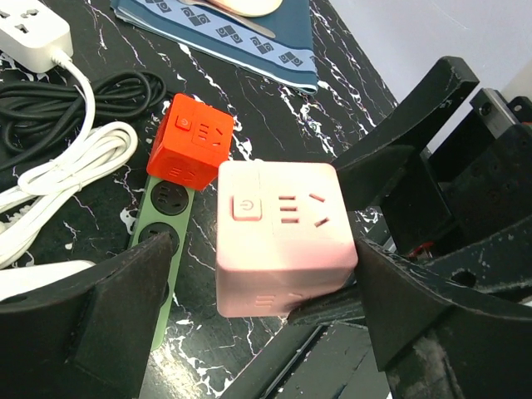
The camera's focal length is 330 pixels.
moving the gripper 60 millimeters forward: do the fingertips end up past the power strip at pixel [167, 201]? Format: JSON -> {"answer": false}
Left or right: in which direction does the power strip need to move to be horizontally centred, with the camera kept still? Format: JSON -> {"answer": "right"}
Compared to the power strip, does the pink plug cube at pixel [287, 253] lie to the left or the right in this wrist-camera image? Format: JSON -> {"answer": "right"}
